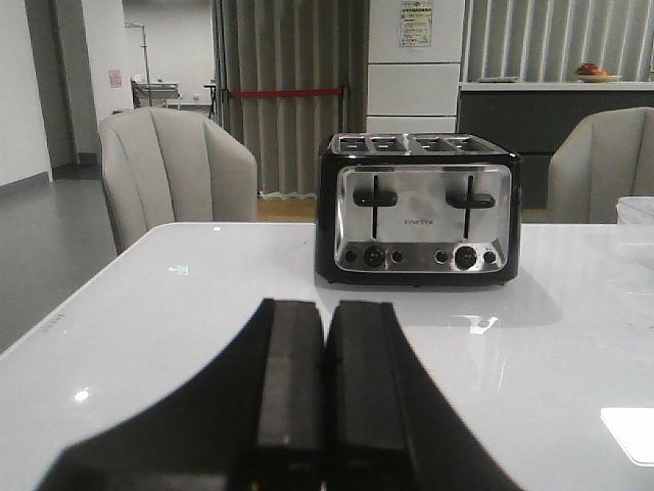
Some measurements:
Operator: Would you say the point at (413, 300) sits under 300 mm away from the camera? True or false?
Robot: False.
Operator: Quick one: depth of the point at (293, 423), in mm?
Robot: 74 mm.
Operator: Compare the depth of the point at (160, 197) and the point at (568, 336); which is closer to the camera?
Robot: The point at (568, 336).
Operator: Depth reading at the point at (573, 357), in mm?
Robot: 495 mm.
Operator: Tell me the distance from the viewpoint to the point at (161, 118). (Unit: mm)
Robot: 1494 mm.
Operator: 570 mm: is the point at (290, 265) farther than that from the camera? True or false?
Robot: True.
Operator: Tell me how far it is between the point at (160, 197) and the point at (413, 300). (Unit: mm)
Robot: 1076 mm.
